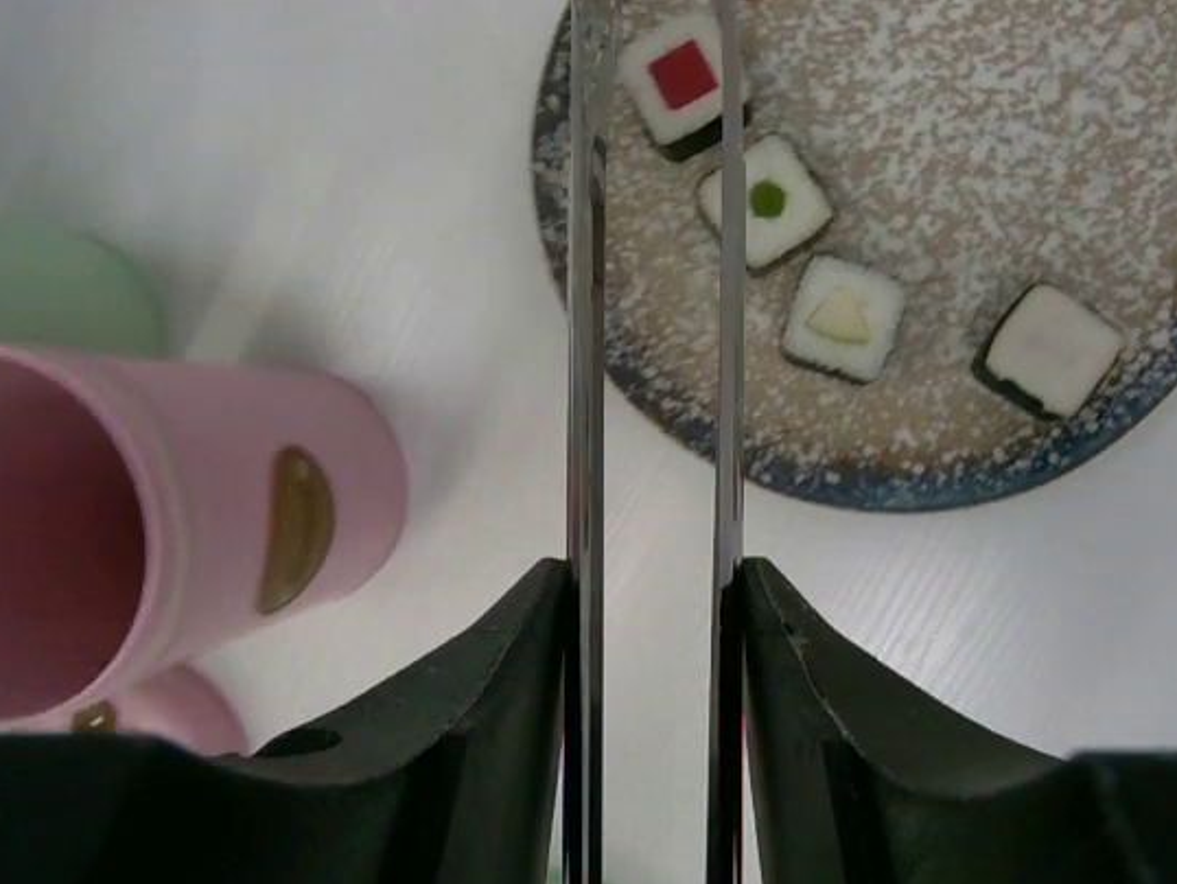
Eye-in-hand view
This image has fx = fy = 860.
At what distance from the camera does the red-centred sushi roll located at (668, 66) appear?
31.7 centimetres
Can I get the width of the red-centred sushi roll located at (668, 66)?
3.4 centimetres
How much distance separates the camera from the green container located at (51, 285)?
33.7 centimetres
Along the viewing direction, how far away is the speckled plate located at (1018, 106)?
32.6 centimetres
